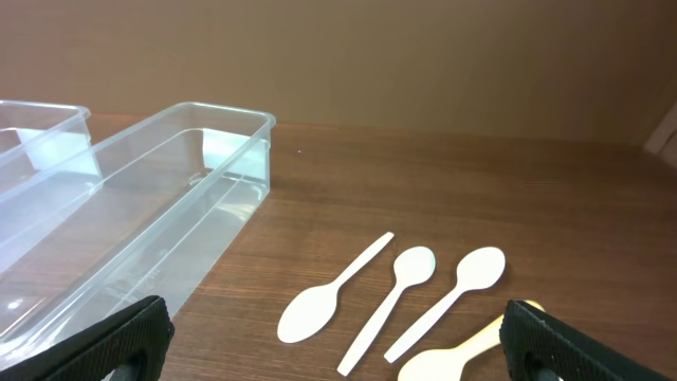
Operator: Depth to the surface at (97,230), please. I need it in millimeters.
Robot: 354 mm.
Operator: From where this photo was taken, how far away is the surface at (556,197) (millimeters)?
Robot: 473 mm.
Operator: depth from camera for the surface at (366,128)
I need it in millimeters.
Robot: 628 mm.
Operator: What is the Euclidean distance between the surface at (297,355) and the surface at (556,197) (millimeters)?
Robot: 413 mm.
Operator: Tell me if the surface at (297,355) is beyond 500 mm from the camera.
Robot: Nope.
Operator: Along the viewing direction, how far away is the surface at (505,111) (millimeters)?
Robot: 607 mm.
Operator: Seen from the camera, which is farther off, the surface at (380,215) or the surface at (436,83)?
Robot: The surface at (436,83).
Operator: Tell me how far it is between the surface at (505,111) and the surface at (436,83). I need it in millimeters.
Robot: 139 mm.
